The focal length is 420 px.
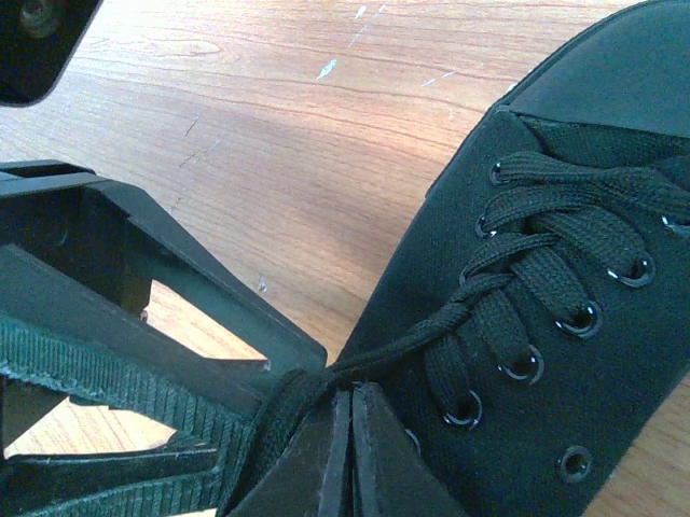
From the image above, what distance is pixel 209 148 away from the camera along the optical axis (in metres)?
0.252

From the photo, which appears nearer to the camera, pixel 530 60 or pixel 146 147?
pixel 530 60

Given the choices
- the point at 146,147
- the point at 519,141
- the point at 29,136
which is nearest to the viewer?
the point at 519,141

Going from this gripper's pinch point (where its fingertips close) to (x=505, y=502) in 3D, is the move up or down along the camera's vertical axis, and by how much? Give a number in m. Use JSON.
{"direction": "down", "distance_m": 0.017}

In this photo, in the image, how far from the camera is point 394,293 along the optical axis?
0.132 m

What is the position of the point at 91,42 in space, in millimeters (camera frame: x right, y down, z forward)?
(-236, -200, 387)

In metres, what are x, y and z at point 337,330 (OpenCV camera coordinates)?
(-0.003, 0.029, 0.172)

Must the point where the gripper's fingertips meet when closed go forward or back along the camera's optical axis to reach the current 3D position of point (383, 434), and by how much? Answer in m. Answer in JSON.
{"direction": "back", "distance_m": 0.028}

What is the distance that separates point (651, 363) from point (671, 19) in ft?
0.286

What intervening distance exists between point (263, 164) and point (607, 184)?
169 millimetres

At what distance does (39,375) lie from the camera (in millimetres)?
67

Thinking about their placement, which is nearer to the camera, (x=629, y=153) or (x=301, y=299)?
(x=629, y=153)

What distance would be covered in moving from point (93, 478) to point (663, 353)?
0.120 metres

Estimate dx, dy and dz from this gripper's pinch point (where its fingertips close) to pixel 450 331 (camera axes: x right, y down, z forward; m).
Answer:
(0.024, -0.017, 0.004)

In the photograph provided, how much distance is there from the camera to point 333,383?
0.090 m

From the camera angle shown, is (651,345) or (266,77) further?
(266,77)

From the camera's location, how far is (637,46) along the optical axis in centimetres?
11.0

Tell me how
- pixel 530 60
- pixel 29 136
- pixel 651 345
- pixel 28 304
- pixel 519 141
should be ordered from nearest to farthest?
1. pixel 28 304
2. pixel 651 345
3. pixel 519 141
4. pixel 530 60
5. pixel 29 136

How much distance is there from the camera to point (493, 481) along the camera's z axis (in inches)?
3.49

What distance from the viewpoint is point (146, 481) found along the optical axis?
80 millimetres

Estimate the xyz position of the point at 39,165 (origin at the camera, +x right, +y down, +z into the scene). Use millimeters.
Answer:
(-90, -27, 123)

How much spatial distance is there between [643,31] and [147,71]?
1.053ft

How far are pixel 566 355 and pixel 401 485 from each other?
0.184 ft

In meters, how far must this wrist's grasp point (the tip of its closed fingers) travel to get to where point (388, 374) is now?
0.012

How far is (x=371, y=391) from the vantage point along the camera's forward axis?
83 millimetres

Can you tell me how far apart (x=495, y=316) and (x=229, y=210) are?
0.165 meters

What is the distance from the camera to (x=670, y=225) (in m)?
0.092
